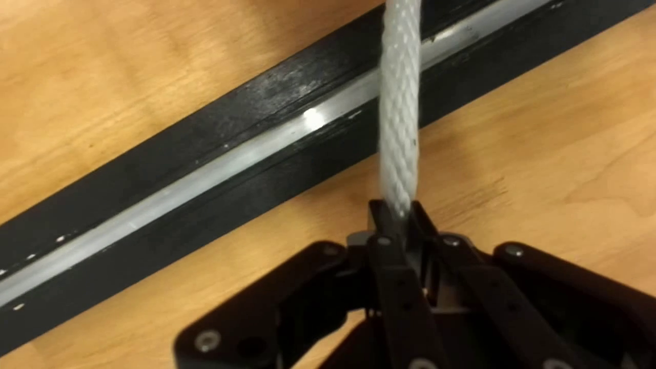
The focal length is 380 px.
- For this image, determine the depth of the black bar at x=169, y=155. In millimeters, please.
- Roughly 210mm.
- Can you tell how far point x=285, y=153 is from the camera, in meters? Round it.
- It's roughly 0.21m from the lens.
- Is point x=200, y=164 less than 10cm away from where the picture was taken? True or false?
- false
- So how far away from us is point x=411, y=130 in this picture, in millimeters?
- Maybe 153mm.
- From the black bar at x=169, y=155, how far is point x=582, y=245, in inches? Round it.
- My estimate is 11in.
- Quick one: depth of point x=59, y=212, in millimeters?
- Roughly 217mm from the viewpoint.
